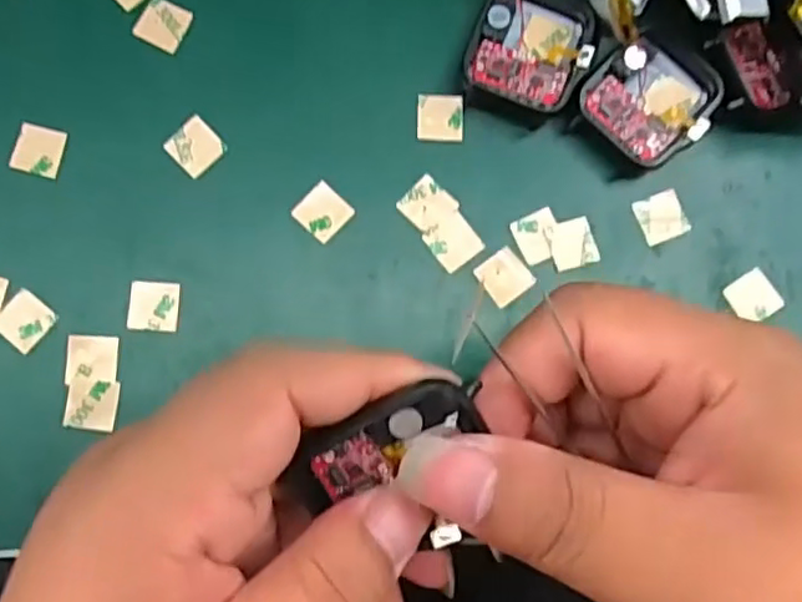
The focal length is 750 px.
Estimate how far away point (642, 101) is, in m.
0.243
